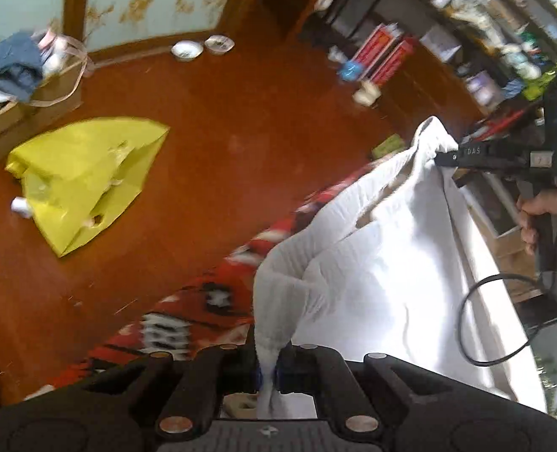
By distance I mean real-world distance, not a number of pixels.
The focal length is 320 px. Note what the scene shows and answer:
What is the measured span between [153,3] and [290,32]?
37.08 inches

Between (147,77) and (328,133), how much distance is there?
31.27 inches

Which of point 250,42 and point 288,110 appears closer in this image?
point 288,110

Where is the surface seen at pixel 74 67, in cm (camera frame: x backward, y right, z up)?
(-68.4, -58.3, 48.1)

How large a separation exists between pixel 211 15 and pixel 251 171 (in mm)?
888

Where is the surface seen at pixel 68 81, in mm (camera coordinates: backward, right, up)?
(-699, -608, 444)

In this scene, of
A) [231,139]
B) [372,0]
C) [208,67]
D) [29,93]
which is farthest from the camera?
[372,0]

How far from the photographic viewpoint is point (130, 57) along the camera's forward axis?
1.070m

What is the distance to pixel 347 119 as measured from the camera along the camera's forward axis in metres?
1.469

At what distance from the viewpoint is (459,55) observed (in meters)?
1.284

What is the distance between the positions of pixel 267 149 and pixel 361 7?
5.221 ft

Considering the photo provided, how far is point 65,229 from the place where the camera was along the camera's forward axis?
1.908 feet

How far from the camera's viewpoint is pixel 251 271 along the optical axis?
267 millimetres

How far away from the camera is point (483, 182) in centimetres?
162.2

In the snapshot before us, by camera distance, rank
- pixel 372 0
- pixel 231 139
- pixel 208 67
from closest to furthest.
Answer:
pixel 231 139
pixel 208 67
pixel 372 0

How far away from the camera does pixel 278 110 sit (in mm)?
1260

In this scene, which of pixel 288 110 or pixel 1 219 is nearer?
pixel 1 219

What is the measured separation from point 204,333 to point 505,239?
1936mm

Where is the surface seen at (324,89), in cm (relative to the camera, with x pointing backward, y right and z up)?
(-153.0, 24.3, 72.6)

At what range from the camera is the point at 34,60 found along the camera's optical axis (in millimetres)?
500

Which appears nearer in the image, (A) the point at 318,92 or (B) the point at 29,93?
(B) the point at 29,93

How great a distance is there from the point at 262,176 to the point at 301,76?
0.795 metres

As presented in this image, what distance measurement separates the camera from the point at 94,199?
23.03 inches
